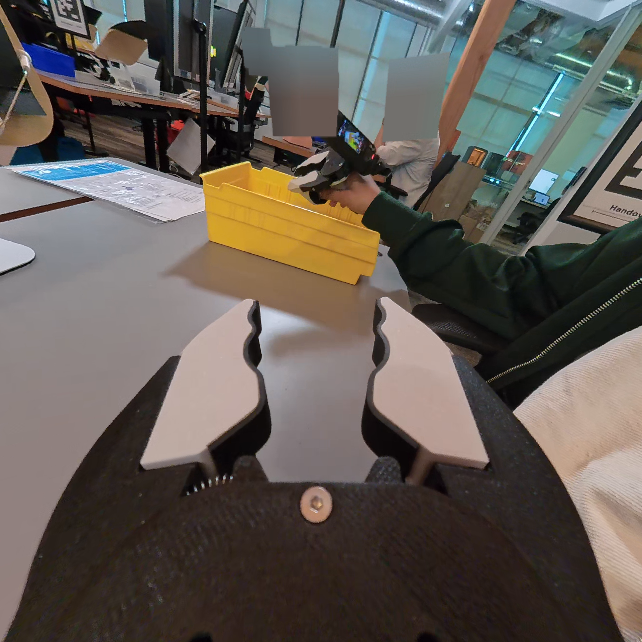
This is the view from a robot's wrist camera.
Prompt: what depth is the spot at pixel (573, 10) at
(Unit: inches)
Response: 108.4 inches

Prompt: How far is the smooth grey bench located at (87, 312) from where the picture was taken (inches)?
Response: 10.7 inches

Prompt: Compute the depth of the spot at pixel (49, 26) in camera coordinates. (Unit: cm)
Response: 260.2 centimetres

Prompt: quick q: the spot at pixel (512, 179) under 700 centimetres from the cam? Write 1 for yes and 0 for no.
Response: 1

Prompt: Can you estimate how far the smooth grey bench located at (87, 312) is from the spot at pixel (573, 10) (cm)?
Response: 491.0 centimetres

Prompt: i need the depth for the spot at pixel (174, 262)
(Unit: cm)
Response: 38.4 centimetres

